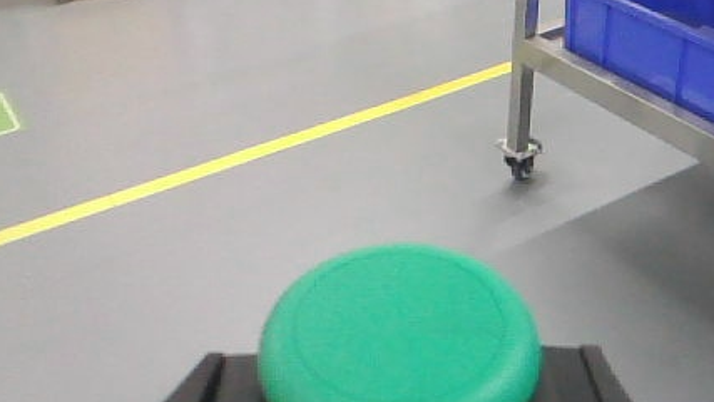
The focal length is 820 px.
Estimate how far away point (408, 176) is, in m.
2.006
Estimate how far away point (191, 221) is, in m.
1.867
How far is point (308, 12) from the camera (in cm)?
288.1
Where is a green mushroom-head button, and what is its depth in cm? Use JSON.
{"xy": [400, 349], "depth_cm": 10.3}
